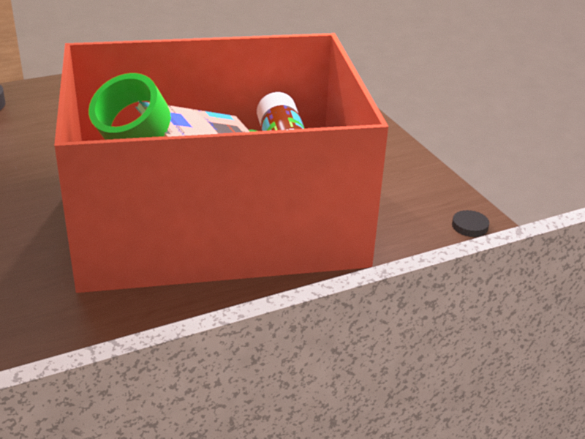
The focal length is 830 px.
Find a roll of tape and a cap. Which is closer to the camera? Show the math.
Roll of tape: pixel (123, 96), depth ≈ 109.9 cm
Cap: pixel (470, 223), depth ≈ 122.2 cm
Depths: 109.9 < 122.2
Closer to the camera: roll of tape
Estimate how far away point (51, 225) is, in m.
1.20
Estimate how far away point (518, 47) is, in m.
4.20
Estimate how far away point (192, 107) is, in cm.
128.4
